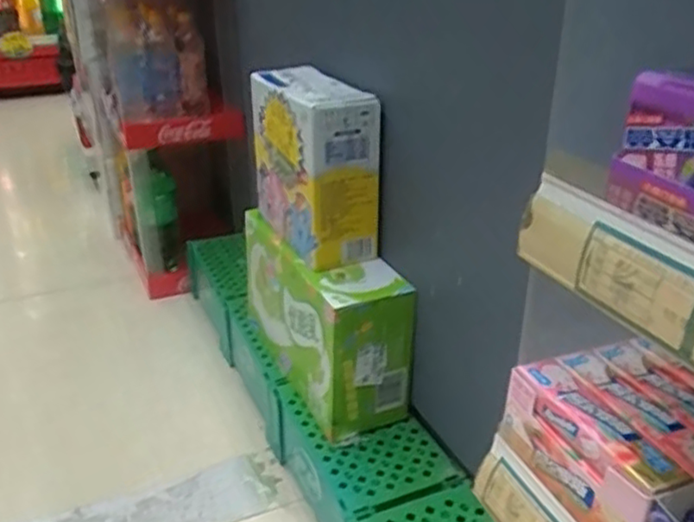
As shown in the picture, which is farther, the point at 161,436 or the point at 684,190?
the point at 161,436

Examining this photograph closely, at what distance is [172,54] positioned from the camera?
4.119ft

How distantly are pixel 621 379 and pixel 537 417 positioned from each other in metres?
0.057

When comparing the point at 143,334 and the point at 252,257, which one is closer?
the point at 252,257

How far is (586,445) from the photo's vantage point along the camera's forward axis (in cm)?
36.6

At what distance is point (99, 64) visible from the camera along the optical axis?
4.423 feet

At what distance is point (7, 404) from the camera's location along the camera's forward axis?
114.6 centimetres

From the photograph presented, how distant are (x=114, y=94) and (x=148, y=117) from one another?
14.0cm

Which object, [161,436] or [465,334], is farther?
[161,436]

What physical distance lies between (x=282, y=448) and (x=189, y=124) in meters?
0.633

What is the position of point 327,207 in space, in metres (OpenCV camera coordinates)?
(-0.024, -0.066, 0.865)

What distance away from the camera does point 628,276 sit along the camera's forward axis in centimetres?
30.1

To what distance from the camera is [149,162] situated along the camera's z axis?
4.209ft

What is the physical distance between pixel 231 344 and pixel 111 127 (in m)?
0.489

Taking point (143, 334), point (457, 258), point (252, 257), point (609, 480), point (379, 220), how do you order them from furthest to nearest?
point (143, 334), point (252, 257), point (379, 220), point (457, 258), point (609, 480)

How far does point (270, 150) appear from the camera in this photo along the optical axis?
95.4cm

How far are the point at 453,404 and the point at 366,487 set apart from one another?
0.145 m

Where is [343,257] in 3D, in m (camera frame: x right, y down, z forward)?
(-0.004, -0.005, 0.898)

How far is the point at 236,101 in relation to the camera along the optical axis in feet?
4.349

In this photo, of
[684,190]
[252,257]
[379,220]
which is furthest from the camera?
[252,257]

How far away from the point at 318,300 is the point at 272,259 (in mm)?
176

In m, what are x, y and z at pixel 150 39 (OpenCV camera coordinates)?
(-0.365, -0.411, 1.289)

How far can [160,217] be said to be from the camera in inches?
53.91
